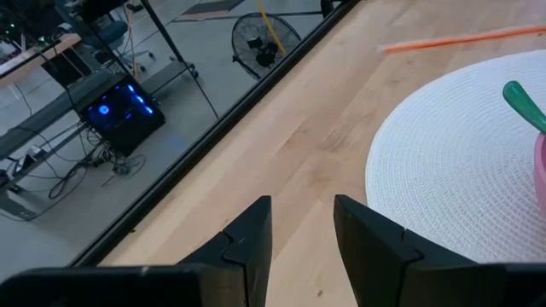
**Now determine: the spot at pixel 105,81 or the spot at pixel 438,88, which is farther from the camera? Use a full sentence.**
Between the spot at pixel 438,88 and the spot at pixel 105,81, the one that lies farther from the camera is the spot at pixel 105,81.

**quick check: the spot at pixel 159,64 or the spot at pixel 443,249 closer to cam? Use a full sentence.**
Of the spot at pixel 159,64 and the spot at pixel 443,249, the shallower in depth is the spot at pixel 443,249.

**Checking: how far is the spot at pixel 105,81 from the spot at pixel 378,184? Use a full sentence.**
The spot at pixel 105,81 and the spot at pixel 378,184 sit about 2.62 m from each other.

